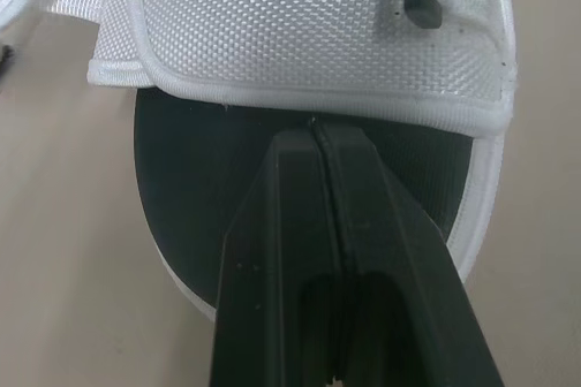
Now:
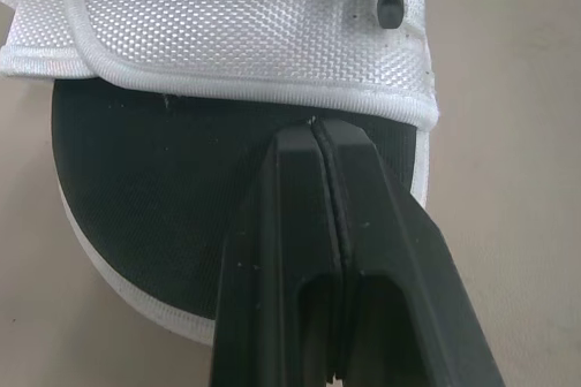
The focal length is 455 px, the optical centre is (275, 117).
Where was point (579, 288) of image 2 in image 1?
out of view
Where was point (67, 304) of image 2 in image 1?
[158, 331]
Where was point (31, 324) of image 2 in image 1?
[132, 349]
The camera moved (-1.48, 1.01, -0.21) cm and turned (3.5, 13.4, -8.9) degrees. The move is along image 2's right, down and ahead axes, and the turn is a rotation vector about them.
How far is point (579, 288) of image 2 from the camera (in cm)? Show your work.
In image 1: out of view, so can't triangulate
Estimated depth ≈ 8.2 cm
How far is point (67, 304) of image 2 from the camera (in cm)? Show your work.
In image 1: (158, 331)
Lens distortion: small
With the camera's turn undone = (158, 331) rotated by (-3.5, -13.4, 8.9) degrees = (-11, 358)
Shift in x = -11 − 67 = -78 px
Pixels from centre = -11 − 275 = -286 px
Depth = (focal length × move right − pixels from centre × move ahead) / shift = (455 × (-1.48) − (-286) × (-0.21)) / (-78) = (-673.4 − 60.06) / (-78) = -733.46 / (-78) = 9.4 cm
